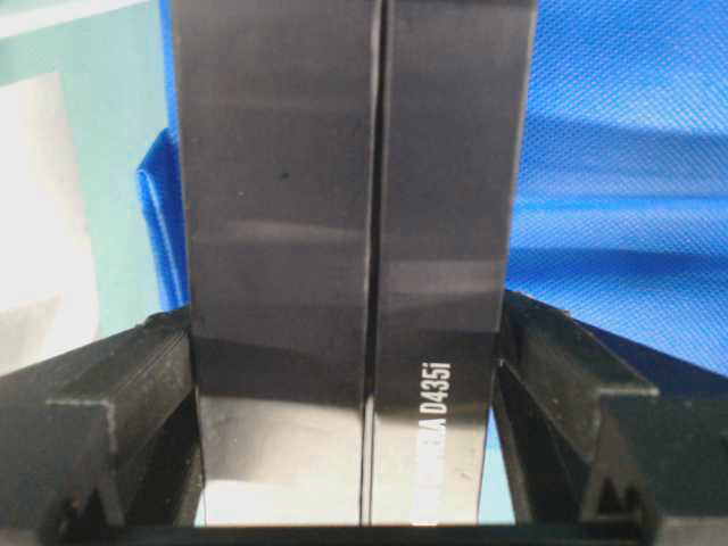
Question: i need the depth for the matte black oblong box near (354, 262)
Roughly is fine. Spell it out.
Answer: twelve centimetres

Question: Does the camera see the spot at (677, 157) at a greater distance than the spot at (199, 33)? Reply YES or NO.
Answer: YES

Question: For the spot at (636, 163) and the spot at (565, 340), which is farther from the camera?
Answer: the spot at (636, 163)

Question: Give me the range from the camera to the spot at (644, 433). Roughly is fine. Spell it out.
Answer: eight centimetres

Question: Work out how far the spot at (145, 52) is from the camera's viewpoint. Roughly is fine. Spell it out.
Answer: nineteen centimetres

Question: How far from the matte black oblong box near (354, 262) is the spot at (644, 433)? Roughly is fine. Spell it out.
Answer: five centimetres

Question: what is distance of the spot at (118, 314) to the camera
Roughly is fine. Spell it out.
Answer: nineteen centimetres

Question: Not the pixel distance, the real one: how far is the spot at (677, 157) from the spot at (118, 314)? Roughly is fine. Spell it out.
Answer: fifteen centimetres

